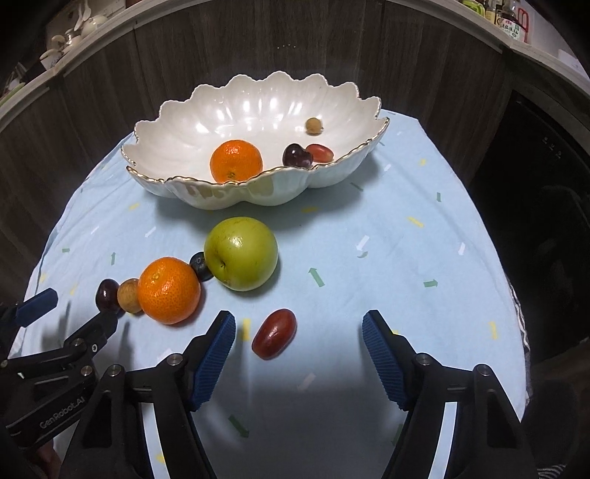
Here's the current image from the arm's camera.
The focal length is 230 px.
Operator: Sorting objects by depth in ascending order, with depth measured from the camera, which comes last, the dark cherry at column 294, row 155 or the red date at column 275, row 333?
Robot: the dark cherry
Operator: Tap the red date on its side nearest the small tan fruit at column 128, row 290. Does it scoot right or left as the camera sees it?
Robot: right
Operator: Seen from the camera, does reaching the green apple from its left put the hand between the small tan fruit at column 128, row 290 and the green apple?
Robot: yes
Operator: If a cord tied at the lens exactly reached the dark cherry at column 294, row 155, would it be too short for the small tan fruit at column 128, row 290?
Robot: no
